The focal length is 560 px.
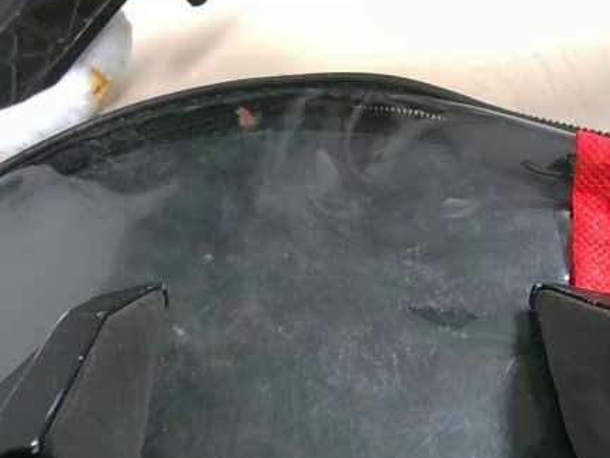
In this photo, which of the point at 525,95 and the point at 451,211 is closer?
the point at 451,211

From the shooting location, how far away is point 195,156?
0.139m

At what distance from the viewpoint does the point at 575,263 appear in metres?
0.105

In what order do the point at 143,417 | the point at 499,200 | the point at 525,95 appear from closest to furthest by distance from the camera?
the point at 143,417 < the point at 499,200 < the point at 525,95

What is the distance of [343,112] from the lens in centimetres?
13.5

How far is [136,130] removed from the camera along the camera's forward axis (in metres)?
0.143

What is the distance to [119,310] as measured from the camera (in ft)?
0.265

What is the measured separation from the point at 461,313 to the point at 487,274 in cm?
1.0

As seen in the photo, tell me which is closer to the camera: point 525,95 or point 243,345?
point 243,345

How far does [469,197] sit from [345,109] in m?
0.037

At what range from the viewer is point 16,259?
5.05 inches

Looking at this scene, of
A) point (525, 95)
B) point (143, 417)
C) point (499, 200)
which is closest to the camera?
point (143, 417)

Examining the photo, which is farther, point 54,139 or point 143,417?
point 54,139

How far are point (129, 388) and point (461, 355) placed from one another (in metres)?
0.058

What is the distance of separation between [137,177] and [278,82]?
0.043m

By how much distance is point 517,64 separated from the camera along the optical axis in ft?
0.555

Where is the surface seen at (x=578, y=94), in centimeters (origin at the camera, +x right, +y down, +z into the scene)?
(7.6, -3.8, 15.6)

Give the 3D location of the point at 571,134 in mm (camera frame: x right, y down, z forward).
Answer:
(54, -19, 114)

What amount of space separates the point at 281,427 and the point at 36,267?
70 millimetres

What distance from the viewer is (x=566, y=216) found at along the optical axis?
112 mm

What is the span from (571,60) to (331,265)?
0.339 ft

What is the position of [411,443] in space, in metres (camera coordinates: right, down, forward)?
(0.018, 0.036, 0.092)

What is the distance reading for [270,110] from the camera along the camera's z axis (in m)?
0.140
